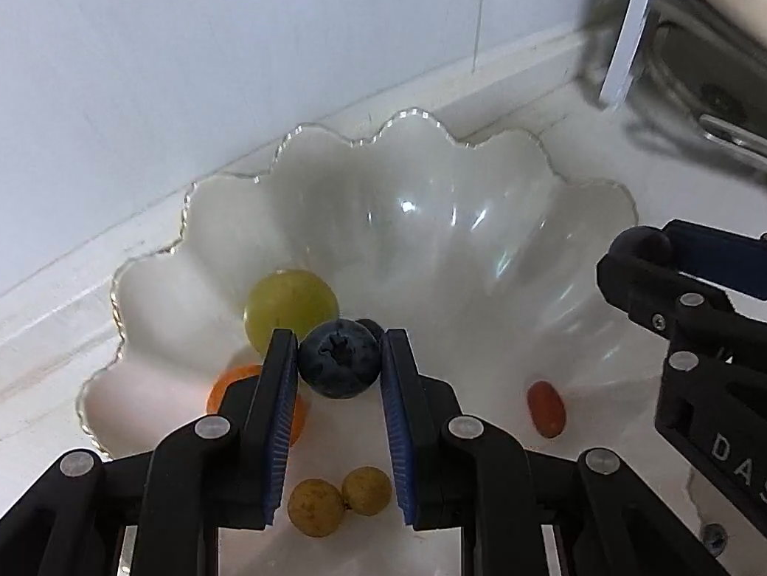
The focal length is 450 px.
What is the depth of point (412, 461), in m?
0.07
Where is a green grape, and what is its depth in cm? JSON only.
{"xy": [290, 305], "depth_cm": 21.1}
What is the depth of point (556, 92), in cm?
36.9
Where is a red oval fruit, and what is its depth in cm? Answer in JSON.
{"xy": [546, 408], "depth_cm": 19.4}
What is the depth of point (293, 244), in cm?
25.5
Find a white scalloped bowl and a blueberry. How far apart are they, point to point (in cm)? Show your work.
White scalloped bowl: pixel (416, 168), depth: about 25.4 cm
Blueberry: pixel (338, 359), depth: about 11.5 cm
Gap across the image: about 8.1 cm
Depth gap = 25.4 - 11.5 = 13.9 cm
Distance = sqrt(gap across the image^2 + depth gap^2) = sqrt(8.1^2 + 13.9^2) = 16.1 cm
